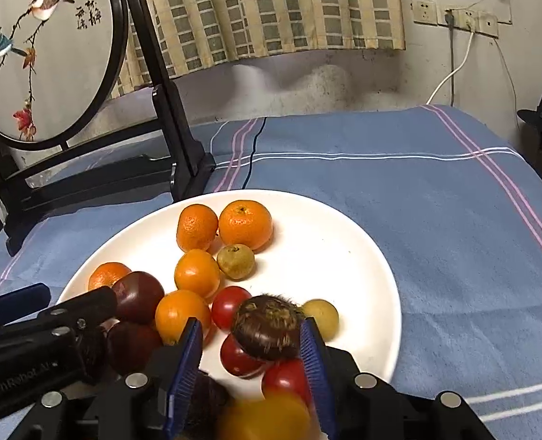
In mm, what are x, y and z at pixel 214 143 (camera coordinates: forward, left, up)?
(462, 90, 125)

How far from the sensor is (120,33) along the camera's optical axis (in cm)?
24.8

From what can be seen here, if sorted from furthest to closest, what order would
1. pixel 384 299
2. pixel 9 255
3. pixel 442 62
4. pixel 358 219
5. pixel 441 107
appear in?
1. pixel 442 62
2. pixel 441 107
3. pixel 9 255
4. pixel 358 219
5. pixel 384 299

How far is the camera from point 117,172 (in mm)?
349

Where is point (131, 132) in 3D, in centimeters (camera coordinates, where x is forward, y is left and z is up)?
(31.2, 16.3, 10.8)

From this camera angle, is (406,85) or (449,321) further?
(406,85)

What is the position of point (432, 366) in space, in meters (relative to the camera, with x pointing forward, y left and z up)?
(0.146, -0.103, -0.088)

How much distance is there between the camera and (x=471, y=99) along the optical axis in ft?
2.62

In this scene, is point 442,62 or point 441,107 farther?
point 442,62

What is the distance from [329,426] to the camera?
0.209 ft

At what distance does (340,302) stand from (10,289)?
397 millimetres

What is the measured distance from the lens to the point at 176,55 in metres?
0.72

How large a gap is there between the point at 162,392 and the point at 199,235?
177 mm

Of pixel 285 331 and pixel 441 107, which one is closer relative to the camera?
pixel 285 331

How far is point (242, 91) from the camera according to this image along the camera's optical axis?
941 millimetres

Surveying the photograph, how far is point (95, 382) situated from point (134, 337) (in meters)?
0.05

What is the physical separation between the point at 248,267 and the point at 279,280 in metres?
0.03

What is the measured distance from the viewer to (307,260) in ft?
0.75

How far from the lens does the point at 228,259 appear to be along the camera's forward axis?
0.21m

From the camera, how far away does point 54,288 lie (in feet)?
0.86

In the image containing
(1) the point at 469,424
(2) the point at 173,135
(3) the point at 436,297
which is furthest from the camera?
(2) the point at 173,135

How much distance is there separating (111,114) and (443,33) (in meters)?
1.25

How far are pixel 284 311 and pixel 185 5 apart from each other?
877 millimetres
